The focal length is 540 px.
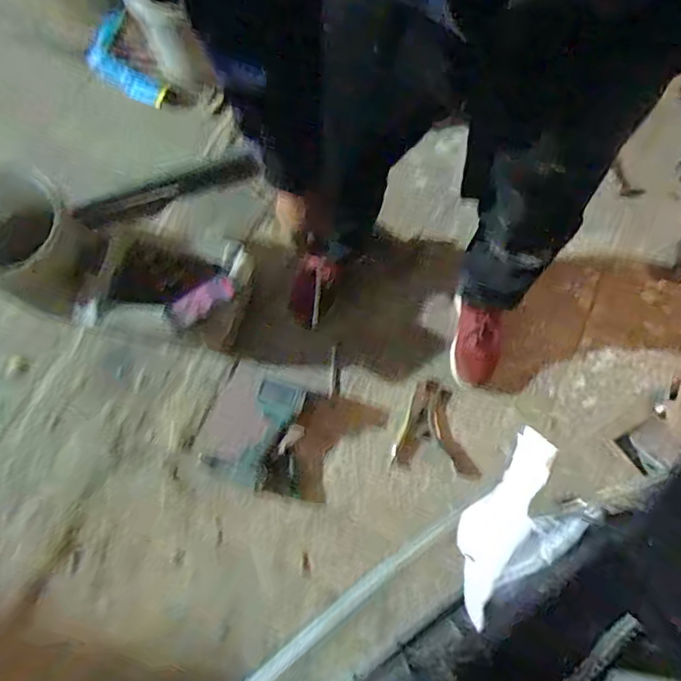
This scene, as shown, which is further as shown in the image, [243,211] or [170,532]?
[243,211]

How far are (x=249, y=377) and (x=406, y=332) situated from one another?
38.6cm

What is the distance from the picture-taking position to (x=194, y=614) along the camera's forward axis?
1.081 meters

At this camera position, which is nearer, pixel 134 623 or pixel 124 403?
pixel 134 623

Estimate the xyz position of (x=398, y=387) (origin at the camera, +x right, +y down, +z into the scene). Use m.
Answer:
(0.133, 0.108, 1.234)

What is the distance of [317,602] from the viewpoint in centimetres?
105.0

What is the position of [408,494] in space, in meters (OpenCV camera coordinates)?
(0.145, 0.326, 1.142)

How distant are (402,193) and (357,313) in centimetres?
32.0

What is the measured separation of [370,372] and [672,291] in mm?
769

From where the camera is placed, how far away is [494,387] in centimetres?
121.4

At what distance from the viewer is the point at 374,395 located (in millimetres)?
1227

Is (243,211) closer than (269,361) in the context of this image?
No

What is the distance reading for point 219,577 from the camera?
1109mm

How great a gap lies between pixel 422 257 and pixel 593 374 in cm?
48.6

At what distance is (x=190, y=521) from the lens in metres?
1.136

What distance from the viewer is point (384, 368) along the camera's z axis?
1.254m

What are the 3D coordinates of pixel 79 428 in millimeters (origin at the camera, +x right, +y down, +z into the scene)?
(-574, 194, 1184)

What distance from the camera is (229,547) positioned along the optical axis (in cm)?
112.2

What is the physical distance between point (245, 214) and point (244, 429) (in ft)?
1.818

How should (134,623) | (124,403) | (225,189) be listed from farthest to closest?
(225,189), (124,403), (134,623)

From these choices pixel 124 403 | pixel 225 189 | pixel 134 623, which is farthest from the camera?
pixel 225 189

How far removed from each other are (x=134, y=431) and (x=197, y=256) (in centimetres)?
46.3

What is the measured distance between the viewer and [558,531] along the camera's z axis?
0.343 meters
